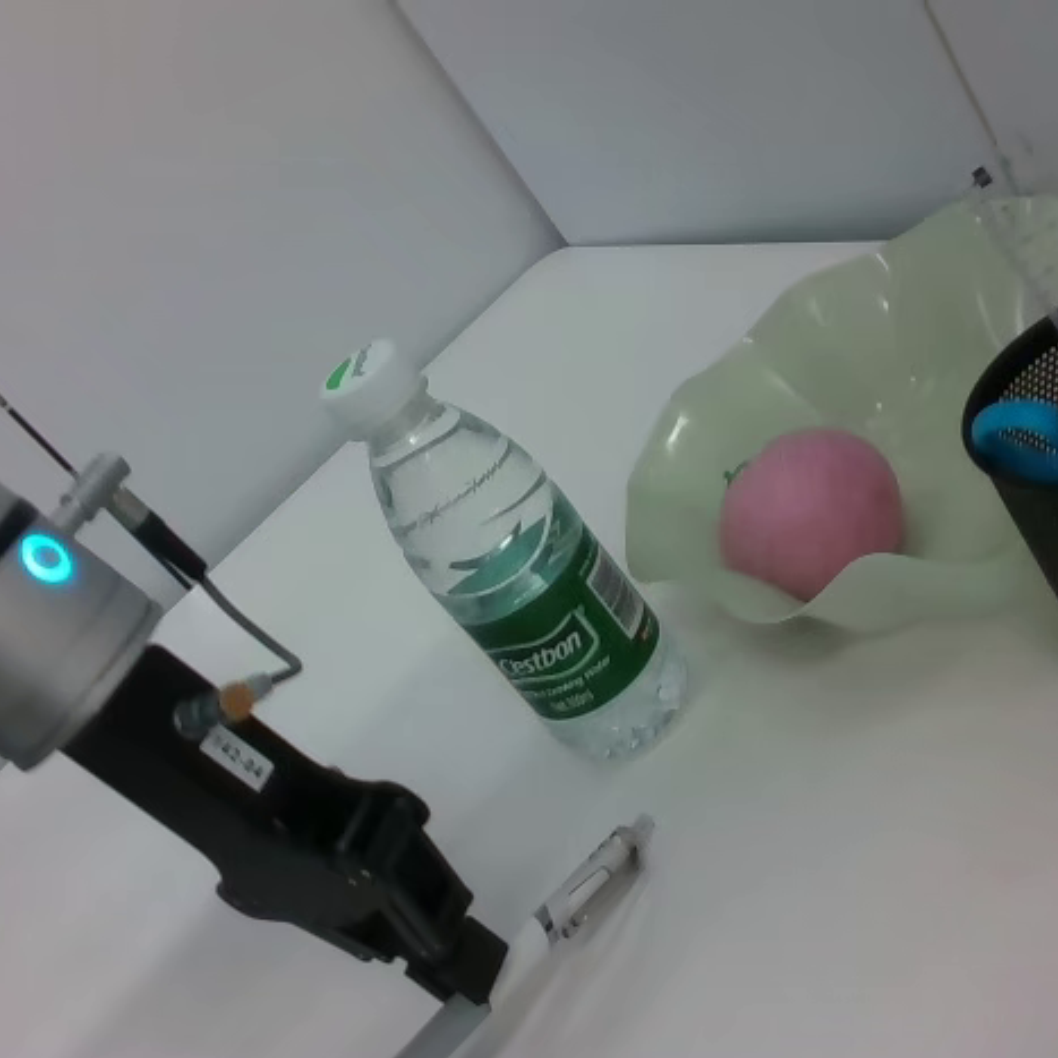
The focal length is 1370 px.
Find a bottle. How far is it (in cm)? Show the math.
Pixel: (519, 567)
Edges: (343, 363), (661, 735)
Span in the image = sqrt((661 - 343)**2 + (735 - 363)**2) = 489 px
Physical span ~ 18.1 cm
Distance = focal length * physical span / span in the image = 1370 * 18.1 / 489 = 50.7 cm
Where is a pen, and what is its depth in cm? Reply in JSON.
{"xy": [596, 880], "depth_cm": 45.9}
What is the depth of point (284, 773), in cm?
40.2
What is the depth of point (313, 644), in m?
0.749
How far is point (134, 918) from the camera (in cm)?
64.6
